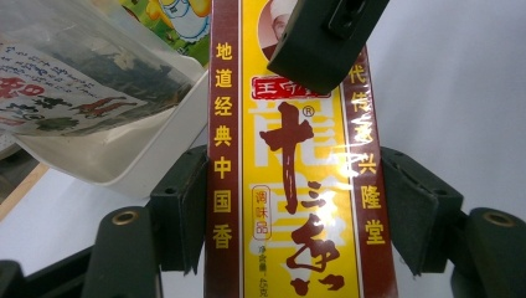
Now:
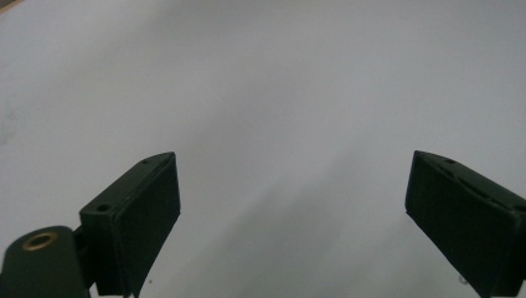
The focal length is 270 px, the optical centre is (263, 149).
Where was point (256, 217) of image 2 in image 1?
out of view
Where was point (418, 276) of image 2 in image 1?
out of view
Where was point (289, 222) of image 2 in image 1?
out of view
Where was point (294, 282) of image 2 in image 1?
out of view
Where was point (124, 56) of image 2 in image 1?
out of view
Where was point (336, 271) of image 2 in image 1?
out of view
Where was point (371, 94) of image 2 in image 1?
out of view
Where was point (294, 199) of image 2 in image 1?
out of view
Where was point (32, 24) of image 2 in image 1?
out of view
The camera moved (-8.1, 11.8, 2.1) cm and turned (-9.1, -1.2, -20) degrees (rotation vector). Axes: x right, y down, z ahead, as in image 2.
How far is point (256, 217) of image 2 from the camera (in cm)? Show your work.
Match in image 1: out of view, so can't triangulate
Depth by eye ≈ 14.1 cm
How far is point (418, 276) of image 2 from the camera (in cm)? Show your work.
Match in image 1: out of view, so can't triangulate
Depth by eye ≈ 11.7 cm
